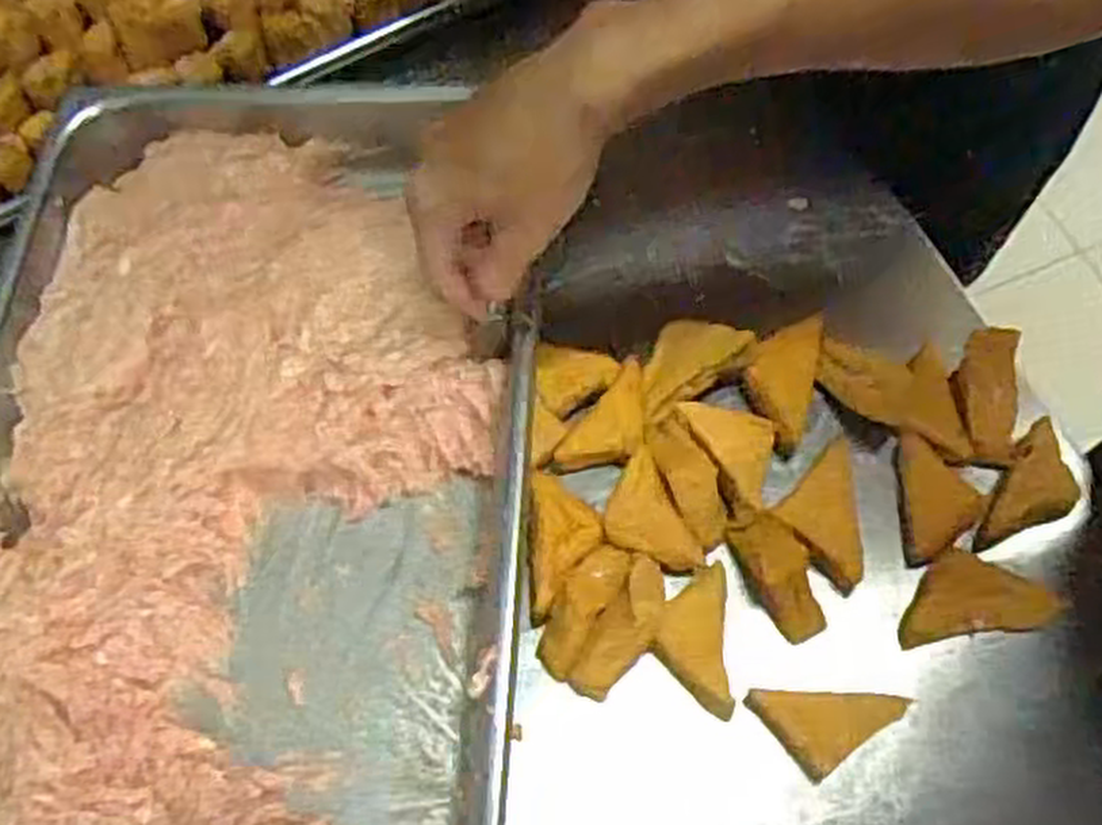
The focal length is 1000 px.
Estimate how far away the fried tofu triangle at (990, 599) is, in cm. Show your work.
Opposite edges: (898, 628), (1063, 604)
True span ~ 9.0 cm
Span in pixels = sqrt((1063 - 898)**2 + (628 - 604)**2) = 167 px
Depth = focal length * true span / span in pixels = 1000 * 9.0 / 167 = 53.9 cm
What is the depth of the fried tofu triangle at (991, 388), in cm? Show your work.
Opposite edges: (989, 327), (987, 463)
True span ~ 7.7 cm
Span in pixels = sqrt((989 - 987)**2 + (463 - 327)**2) = 136 px
Depth = focal length * true span / span in pixels = 1000 * 7.7 / 136 = 56.6 cm
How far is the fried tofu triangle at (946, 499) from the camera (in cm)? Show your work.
Opposite edges: (907, 433), (919, 566)
True span ~ 7.6 cm
Span in pixels = sqrt((919 - 907)**2 + (566 - 433)**2) = 134 px
Depth = focal length * true span / span in pixels = 1000 * 7.6 / 134 = 56.7 cm
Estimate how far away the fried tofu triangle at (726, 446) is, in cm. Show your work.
Opposite edges: (683, 401), (762, 507)
True span ~ 7.5 cm
Span in pixels = sqrt((762 - 683)**2 + (507 - 401)**2) = 132 px
Depth = focal length * true span / span in pixels = 1000 * 7.5 / 132 = 56.8 cm
